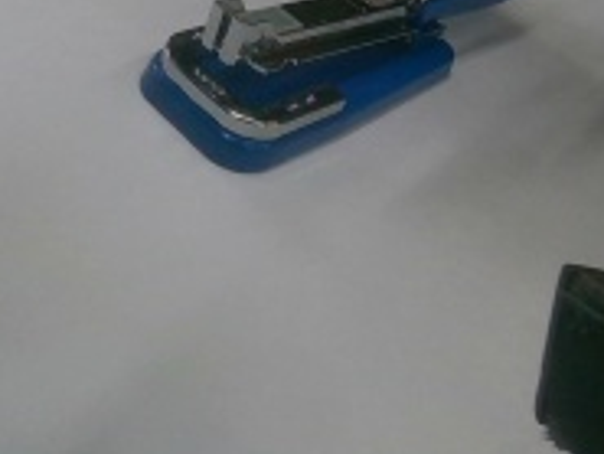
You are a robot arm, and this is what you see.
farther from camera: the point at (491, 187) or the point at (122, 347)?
The point at (491, 187).
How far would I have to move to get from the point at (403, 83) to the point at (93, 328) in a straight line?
About 0.165 metres.
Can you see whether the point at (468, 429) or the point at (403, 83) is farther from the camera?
The point at (403, 83).
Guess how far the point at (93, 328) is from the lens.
About 0.171 metres.
